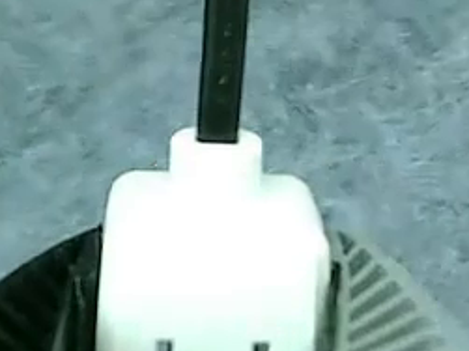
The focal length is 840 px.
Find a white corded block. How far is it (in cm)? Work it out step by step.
Position in the image: (215, 249)
Edges: (98, 328), (317, 338)
Size in the image = sqrt((317 - 98)^2 + (338 - 328)^2) = 219 px
Actual size ≈ 2.9 cm
Depth = focal length * actual size / size in the image = 840 * 2.9 / 219 = 11.1 cm
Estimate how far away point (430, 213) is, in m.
0.189
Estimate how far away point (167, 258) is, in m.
0.111
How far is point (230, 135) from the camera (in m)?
0.115
